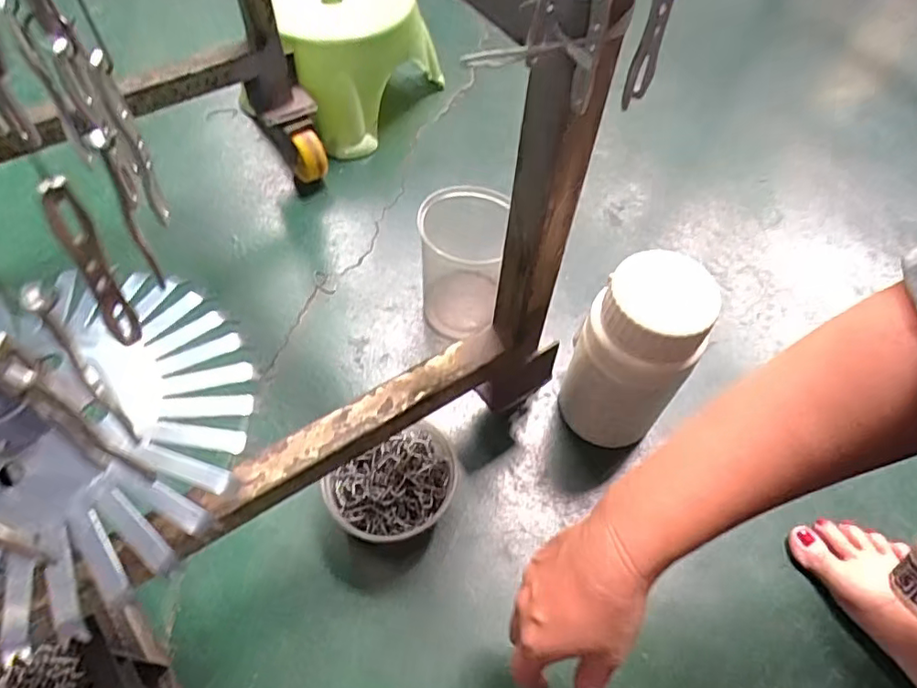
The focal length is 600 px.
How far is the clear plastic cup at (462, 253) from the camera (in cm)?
63.5
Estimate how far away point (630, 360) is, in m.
0.498
